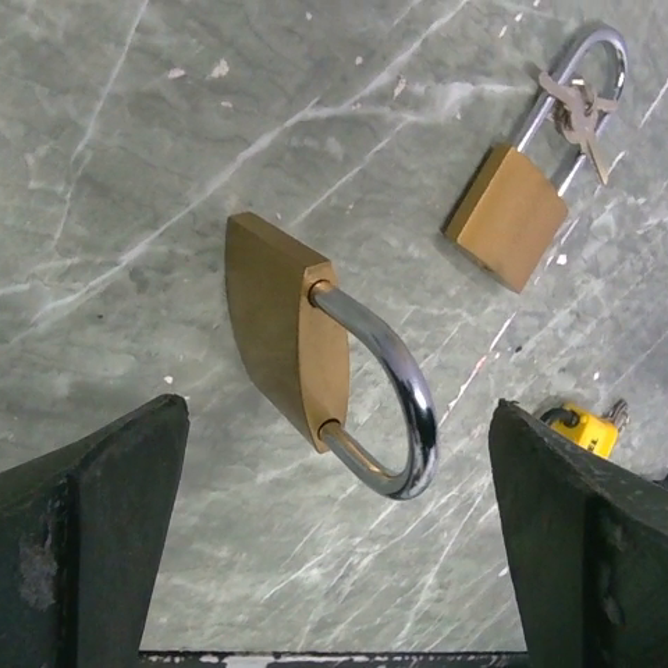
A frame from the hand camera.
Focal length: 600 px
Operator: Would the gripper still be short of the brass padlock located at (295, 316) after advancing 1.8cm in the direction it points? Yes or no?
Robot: Yes
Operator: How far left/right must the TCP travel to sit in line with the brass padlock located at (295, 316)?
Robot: About 1.3cm to the left.
